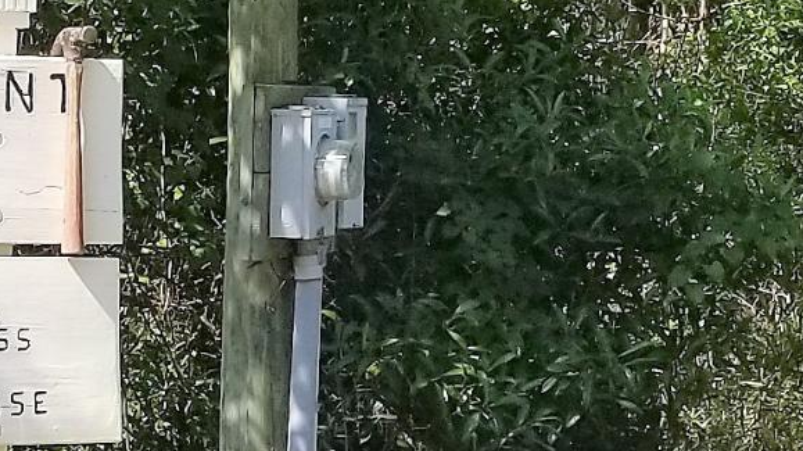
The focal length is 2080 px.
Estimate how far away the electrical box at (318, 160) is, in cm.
462.0
